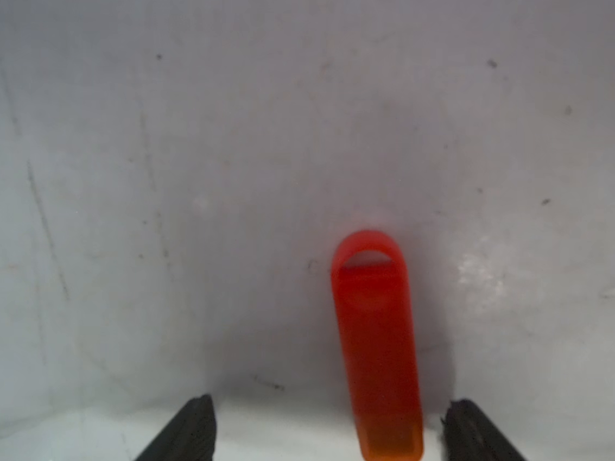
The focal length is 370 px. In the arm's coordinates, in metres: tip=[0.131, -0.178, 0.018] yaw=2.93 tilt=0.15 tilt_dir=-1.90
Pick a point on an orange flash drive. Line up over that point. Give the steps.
Orange flash drive: pixel (378, 354)
Going straight down, the gripper lands at: (336, 400)
Error right in the picture ≈ 0.010 m
Error up in the picture ≈ 0.022 m
Picture right, in the arm's axes = (cos(yaw), sin(yaw)) = (cos(2.93), sin(2.93)) = (-0.978, 0.210)
Picture up, in the arm's axes = (-sin(yaw), cos(yaw)) = (-0.210, -0.978)
Move = error right * picture right + error up * picture up = 0.010 * (-0.978, 0.210) + 0.022 * (-0.210, -0.978) = (-0.014, -0.019) m
Target = tip + move = (0.131, -0.178) + (-0.014, -0.019) = (0.117, -0.197) m
Distance to move = sqrt((-0.014)^2 + (-0.019)^2) = 0.024 m
Already lined up (within 0.02 m)? 0.024 >= 0.02, so no
